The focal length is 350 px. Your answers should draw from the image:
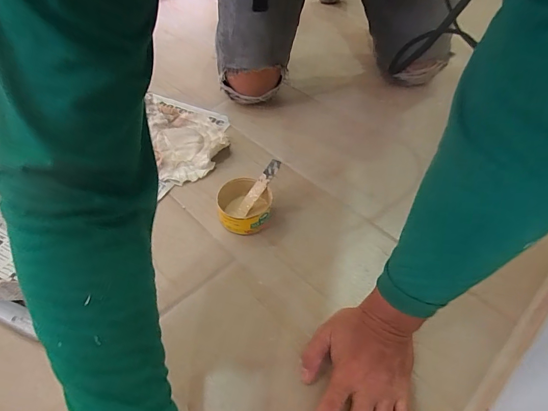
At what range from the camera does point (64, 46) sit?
0.196 m

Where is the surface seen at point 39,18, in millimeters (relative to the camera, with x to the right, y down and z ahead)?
(-132, -105, 186)

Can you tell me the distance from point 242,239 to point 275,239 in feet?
0.163

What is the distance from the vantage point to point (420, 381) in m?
0.427

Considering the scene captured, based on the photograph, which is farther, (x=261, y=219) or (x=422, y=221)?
(x=261, y=219)

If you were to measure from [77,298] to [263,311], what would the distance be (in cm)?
25.9

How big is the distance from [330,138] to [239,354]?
0.453m

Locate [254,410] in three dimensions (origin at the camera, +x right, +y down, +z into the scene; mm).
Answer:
(-22, 225, 384)

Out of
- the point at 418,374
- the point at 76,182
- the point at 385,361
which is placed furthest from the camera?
the point at 418,374

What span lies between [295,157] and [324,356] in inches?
14.21

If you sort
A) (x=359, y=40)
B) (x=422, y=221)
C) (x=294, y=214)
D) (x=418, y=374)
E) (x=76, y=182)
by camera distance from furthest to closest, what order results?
(x=359, y=40), (x=294, y=214), (x=418, y=374), (x=422, y=221), (x=76, y=182)

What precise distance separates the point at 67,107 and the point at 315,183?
18.09 inches

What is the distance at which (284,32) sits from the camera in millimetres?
676

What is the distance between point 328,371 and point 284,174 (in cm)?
32.8

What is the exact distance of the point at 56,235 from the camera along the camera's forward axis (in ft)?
0.766

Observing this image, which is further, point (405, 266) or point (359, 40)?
point (359, 40)

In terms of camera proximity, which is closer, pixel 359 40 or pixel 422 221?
pixel 422 221

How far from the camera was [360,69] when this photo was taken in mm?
881

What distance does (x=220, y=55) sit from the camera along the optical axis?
69.3 centimetres

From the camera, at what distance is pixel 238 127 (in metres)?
0.723

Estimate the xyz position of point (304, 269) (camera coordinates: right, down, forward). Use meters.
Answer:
(0.042, 0.090, 0.499)

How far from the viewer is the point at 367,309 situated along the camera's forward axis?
414 mm

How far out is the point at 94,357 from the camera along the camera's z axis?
0.239m
